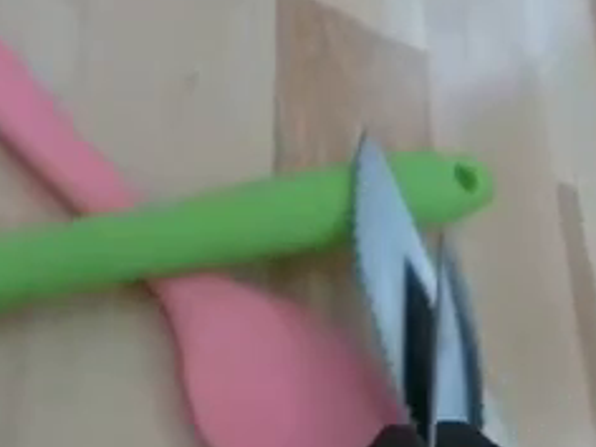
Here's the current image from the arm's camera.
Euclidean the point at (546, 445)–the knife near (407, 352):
5.6 centimeters
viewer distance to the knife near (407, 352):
14.5 centimeters
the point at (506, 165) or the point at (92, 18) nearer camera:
The point at (92, 18)
